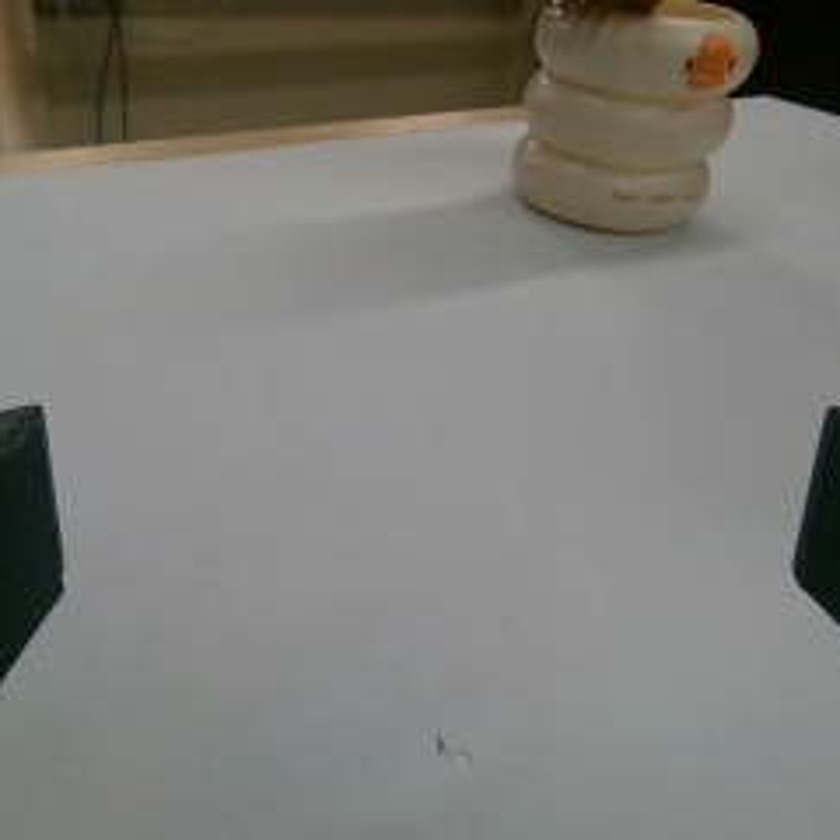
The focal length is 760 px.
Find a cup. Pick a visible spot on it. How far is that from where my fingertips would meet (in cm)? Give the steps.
Where the fingertips would meet: pixel (414, 433), depth ≈ 11.2 cm
Cup: pixel (635, 113), depth ≈ 35.1 cm
Forward = object depth − fingertip depth = 35.1 − 11.2 = 23.9 cm
Right of the fingertips ≈ 12.4 cm
Down from the fingertips ≈ -14.4 cm
Distance = √(forward² + right² + down²) = √(23.9² + 12.4² + (-14.4)²) = 30.5 cm
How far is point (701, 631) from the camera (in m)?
0.183
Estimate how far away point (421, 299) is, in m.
0.315
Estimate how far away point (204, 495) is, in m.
0.209
